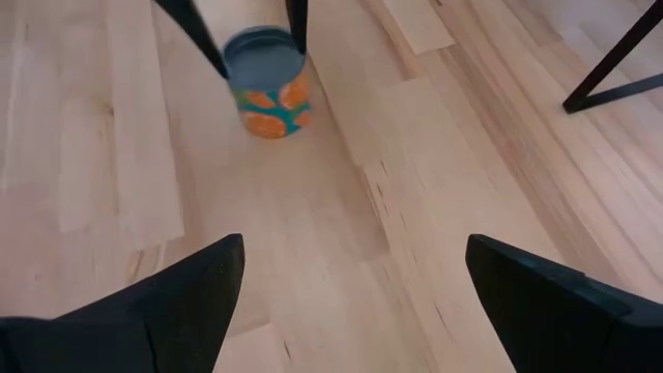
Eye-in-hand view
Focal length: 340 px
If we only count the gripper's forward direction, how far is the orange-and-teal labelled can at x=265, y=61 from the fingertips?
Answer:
about 0.170m
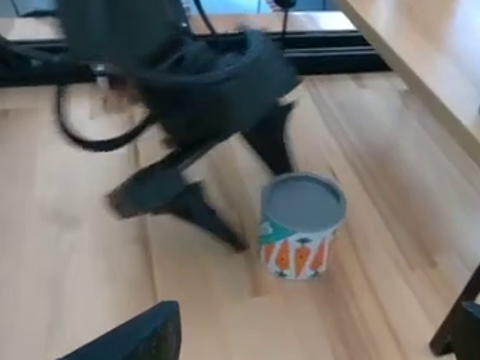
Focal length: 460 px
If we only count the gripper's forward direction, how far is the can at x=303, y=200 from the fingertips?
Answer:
about 0.240m
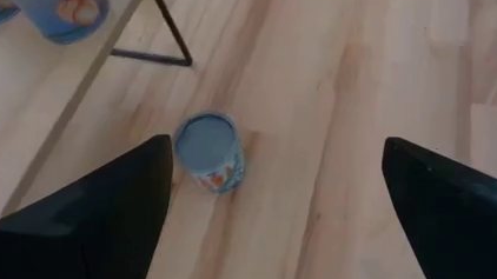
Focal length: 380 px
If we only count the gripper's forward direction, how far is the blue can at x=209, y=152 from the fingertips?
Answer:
about 0.221m
